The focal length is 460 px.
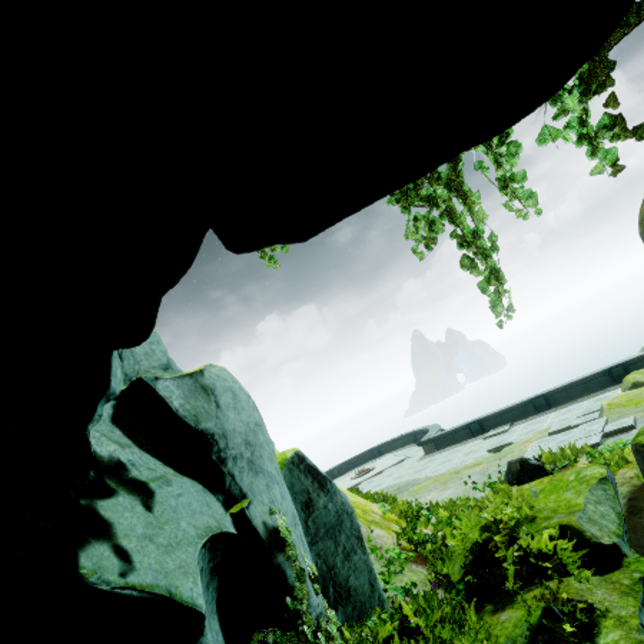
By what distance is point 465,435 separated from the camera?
25.5m

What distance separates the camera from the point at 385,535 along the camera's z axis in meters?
8.85

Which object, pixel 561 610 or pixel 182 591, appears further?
pixel 561 610

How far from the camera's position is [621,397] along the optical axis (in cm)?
1601

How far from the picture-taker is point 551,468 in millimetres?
9017

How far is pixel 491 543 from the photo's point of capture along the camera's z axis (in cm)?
657

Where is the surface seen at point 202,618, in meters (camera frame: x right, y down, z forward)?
(-1.00, 2.49, 3.63)

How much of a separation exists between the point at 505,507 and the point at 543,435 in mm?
10604

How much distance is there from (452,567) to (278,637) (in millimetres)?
3909

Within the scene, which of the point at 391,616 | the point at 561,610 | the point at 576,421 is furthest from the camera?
the point at 576,421

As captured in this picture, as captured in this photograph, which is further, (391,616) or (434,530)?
(434,530)

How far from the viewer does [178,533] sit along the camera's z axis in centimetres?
420

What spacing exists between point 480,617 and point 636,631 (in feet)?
5.81

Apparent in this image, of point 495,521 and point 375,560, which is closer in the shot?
point 495,521

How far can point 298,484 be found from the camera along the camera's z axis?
6855mm

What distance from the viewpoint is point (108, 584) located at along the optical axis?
324 cm

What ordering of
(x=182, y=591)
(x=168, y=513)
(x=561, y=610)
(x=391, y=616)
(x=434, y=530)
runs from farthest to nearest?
1. (x=434, y=530)
2. (x=391, y=616)
3. (x=561, y=610)
4. (x=168, y=513)
5. (x=182, y=591)

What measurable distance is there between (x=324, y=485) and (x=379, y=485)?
18976 mm

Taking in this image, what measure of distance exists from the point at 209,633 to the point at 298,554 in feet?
4.76

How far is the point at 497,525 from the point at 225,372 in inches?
186

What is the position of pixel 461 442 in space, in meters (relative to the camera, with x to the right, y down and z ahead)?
(7.85, 6.81, 25.35)

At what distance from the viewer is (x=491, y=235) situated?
582cm

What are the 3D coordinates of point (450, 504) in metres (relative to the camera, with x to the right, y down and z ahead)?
(3.33, 4.74, 11.57)
